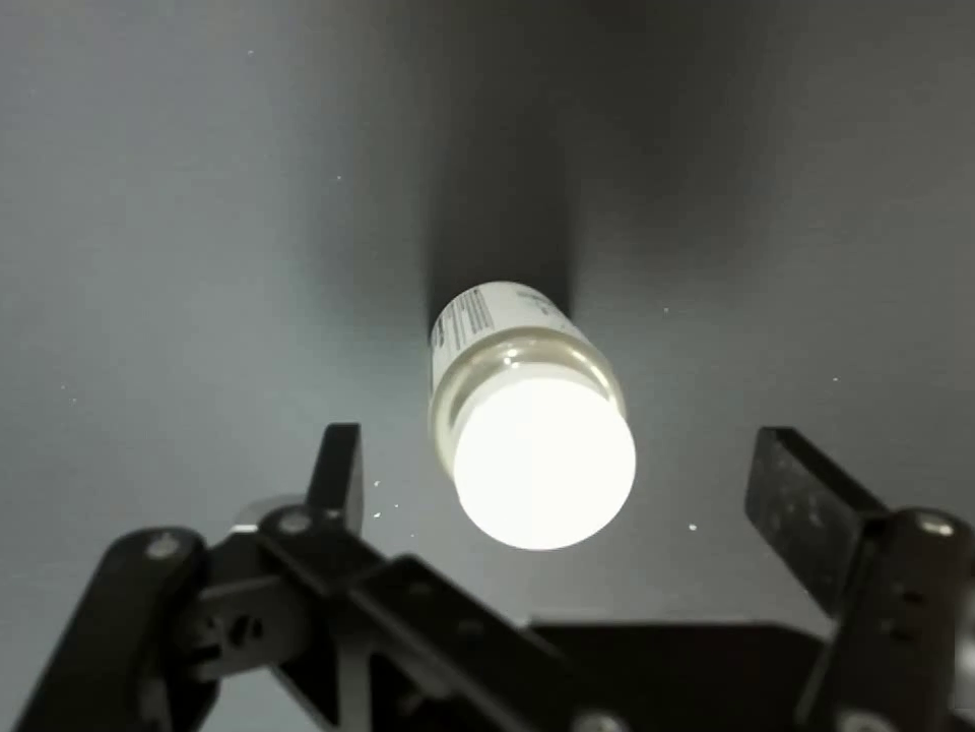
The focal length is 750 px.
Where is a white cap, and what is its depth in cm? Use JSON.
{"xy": [542, 466], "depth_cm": 16.6}
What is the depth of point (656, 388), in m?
0.275
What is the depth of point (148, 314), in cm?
26.6
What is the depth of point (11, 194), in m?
0.254
